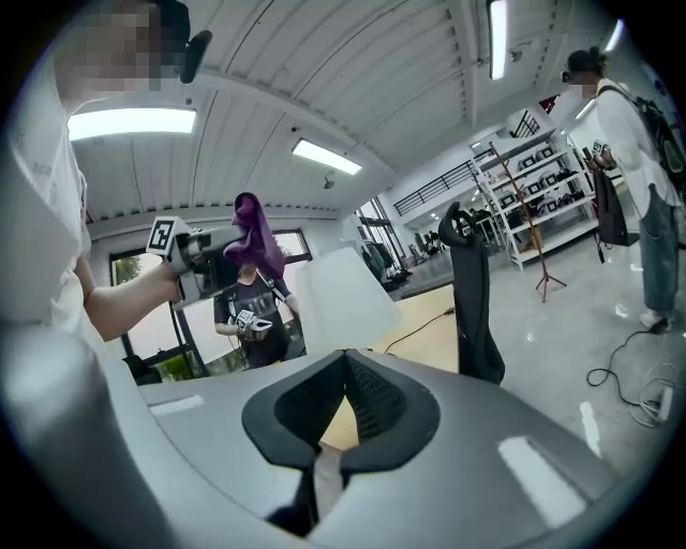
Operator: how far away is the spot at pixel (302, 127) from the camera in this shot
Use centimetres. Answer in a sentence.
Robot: Relative to the camera, the spot at pixel (302, 127) sits at a depth of 152 centimetres.
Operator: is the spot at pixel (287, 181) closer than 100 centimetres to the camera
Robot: no
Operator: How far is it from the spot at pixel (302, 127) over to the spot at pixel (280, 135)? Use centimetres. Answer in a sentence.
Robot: The direct distance between the spot at pixel (302, 127) and the spot at pixel (280, 135) works out to 29 centimetres.
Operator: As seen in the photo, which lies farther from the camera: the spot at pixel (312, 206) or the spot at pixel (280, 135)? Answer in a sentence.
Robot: Between the spot at pixel (312, 206) and the spot at pixel (280, 135), the one lying at greater depth is the spot at pixel (312, 206).
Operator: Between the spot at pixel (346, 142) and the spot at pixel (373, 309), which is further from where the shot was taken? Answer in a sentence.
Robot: Of the spot at pixel (373, 309) and the spot at pixel (346, 142), the one sitting further away is the spot at pixel (346, 142).
